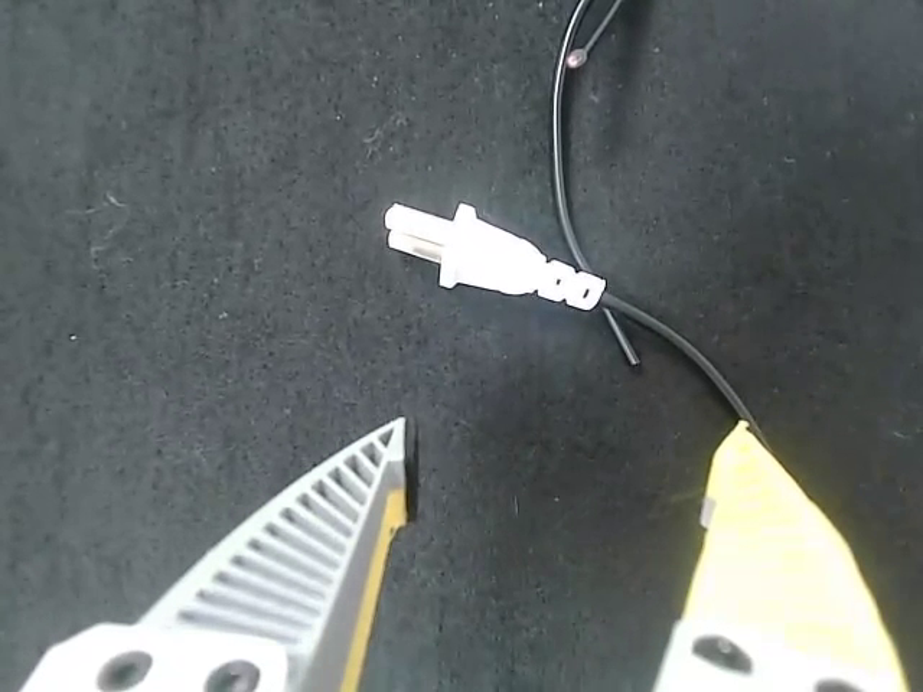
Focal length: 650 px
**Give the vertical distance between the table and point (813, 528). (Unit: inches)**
2.6 inches.

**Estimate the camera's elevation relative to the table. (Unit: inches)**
6.6 inches.

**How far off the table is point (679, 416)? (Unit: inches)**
0.0 inches.

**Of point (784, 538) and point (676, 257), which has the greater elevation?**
Point (784, 538).

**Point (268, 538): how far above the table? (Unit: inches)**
2.8 inches.

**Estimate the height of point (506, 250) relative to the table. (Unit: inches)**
0.7 inches.

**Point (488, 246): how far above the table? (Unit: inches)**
0.7 inches.

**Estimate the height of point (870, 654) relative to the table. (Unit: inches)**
3.5 inches.

